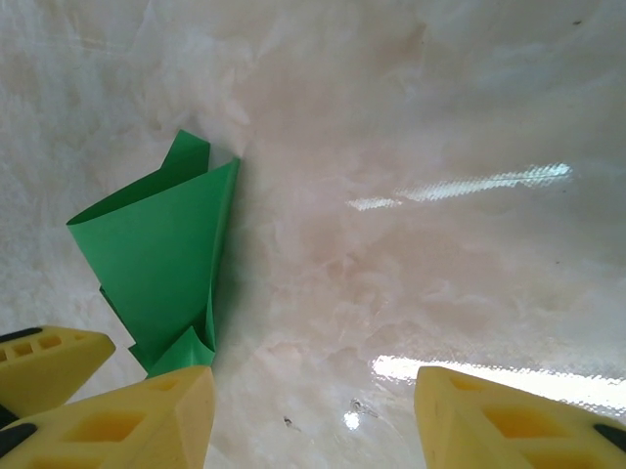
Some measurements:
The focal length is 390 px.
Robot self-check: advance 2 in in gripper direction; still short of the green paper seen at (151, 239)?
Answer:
Yep.
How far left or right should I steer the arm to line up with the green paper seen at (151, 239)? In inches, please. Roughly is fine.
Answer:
left: 3
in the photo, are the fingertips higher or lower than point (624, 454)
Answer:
Higher.
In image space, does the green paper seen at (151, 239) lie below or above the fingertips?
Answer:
Above.
